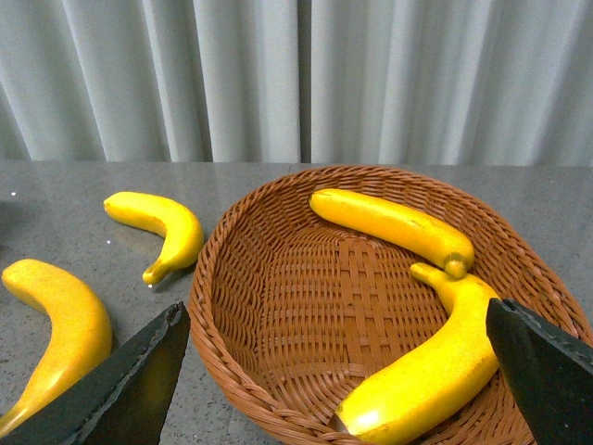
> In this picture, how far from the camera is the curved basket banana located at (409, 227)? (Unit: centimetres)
Around 35.5cm.
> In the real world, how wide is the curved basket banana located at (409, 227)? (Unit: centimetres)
Around 4.0cm.
